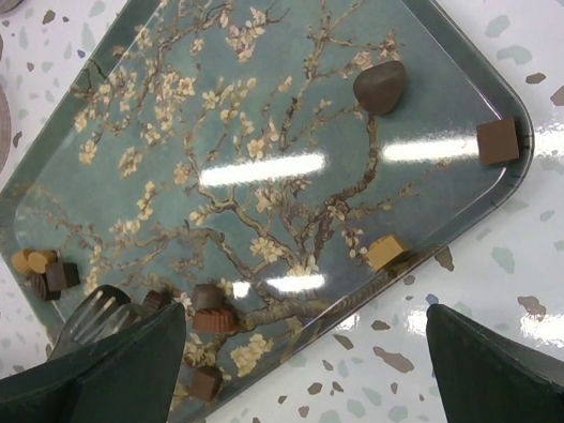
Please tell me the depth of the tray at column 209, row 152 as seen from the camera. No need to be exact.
34 centimeters.
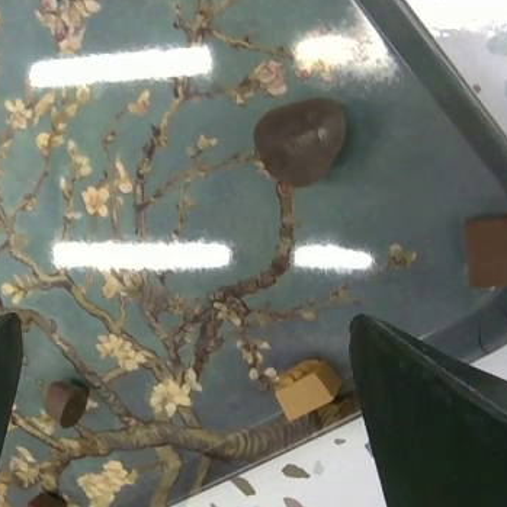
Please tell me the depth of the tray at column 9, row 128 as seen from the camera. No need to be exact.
28 centimeters.
